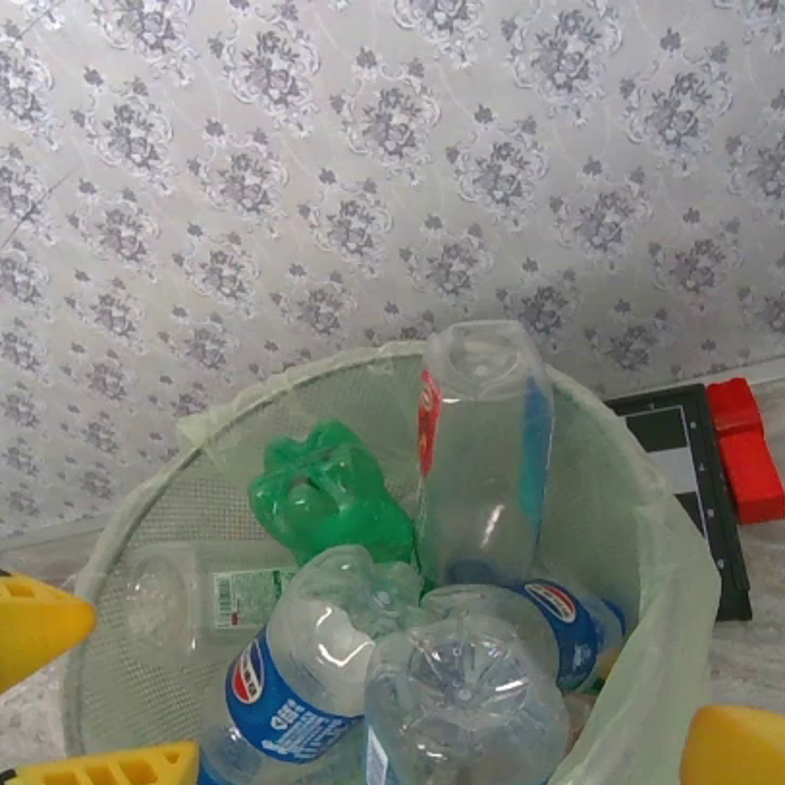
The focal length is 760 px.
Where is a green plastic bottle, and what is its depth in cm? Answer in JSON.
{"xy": [323, 496], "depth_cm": 34.3}
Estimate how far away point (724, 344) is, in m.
0.623
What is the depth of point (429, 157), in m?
0.530
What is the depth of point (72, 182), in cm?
57.5
